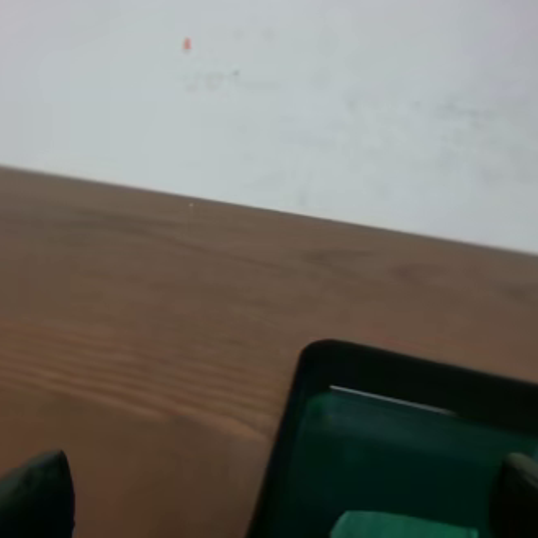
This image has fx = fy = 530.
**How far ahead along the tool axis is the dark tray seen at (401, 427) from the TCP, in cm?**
19.3

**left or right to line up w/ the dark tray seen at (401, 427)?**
right

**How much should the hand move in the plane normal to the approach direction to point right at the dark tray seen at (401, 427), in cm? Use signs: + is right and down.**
(7.5, 15.2)

